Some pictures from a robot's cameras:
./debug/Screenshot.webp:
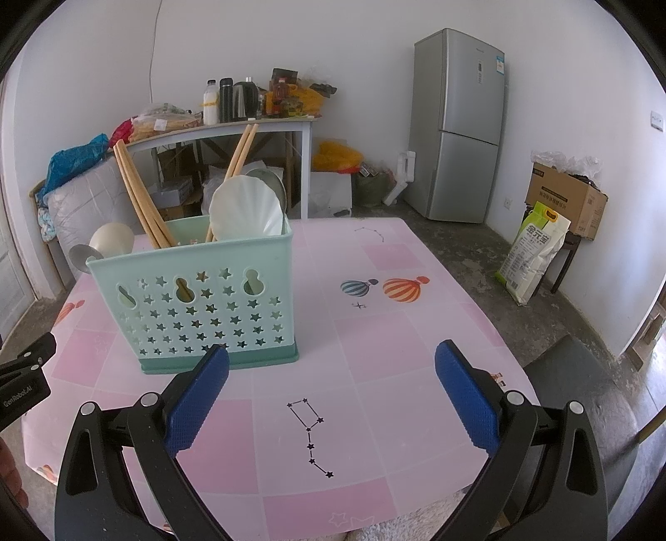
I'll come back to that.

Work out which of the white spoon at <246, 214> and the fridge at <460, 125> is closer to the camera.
The white spoon, it seems.
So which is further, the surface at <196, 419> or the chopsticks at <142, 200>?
That would be the chopsticks at <142, 200>.
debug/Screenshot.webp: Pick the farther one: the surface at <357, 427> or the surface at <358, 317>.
The more distant is the surface at <358, 317>.
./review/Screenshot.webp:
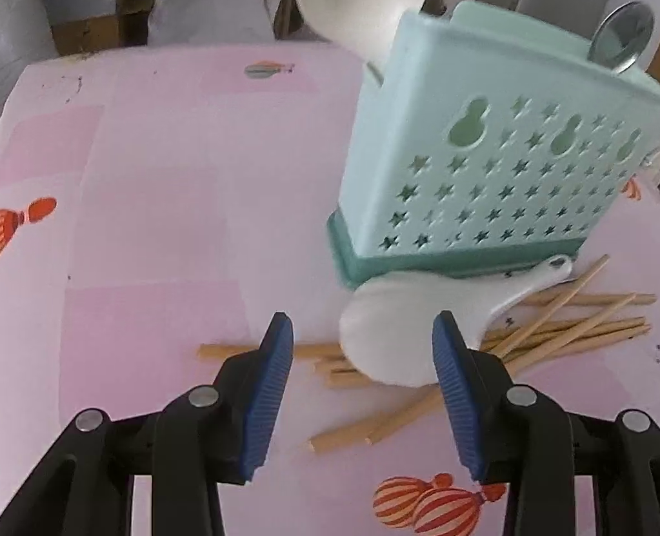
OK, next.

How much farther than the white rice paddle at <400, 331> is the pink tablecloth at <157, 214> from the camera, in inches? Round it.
Estimated 2 inches.
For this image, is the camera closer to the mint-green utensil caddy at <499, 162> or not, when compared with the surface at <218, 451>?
No
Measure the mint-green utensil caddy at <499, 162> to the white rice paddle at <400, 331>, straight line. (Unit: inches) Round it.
Close to 4 inches.
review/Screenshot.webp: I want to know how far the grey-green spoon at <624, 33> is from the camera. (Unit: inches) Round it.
Depth: 6 inches.
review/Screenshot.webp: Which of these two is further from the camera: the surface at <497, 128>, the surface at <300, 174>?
I'd go with the surface at <300, 174>.
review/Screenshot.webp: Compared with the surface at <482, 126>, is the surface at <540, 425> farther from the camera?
No
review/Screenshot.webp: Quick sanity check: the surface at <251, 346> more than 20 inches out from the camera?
No
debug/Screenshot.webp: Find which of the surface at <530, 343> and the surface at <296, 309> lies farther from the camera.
That would be the surface at <530, 343>.
